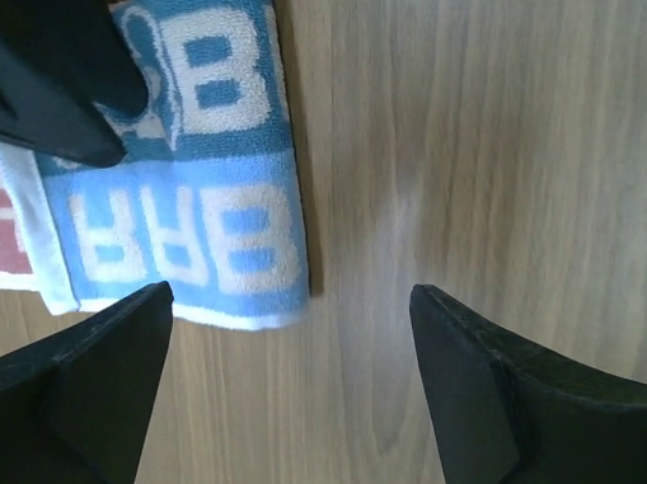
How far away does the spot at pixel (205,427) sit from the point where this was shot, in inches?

9.8

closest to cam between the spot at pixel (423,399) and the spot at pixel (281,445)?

spot at pixel (423,399)

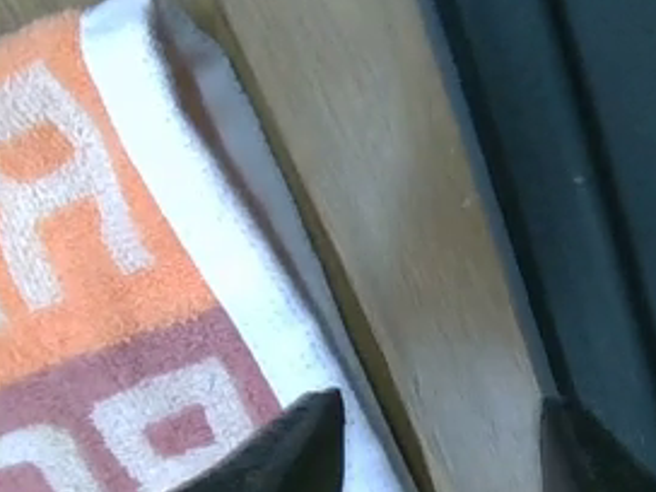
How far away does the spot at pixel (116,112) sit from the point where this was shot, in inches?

6.7

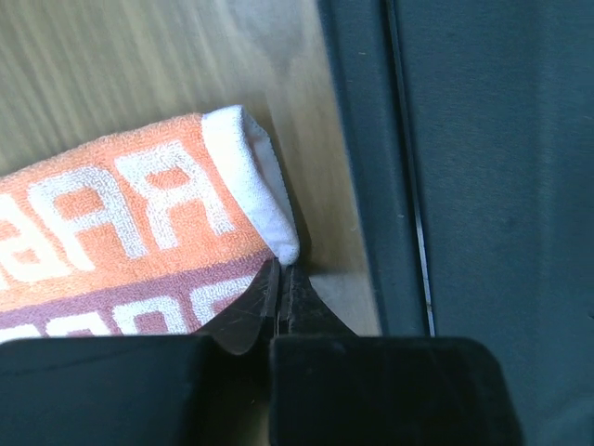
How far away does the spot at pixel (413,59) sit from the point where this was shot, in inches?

4.5

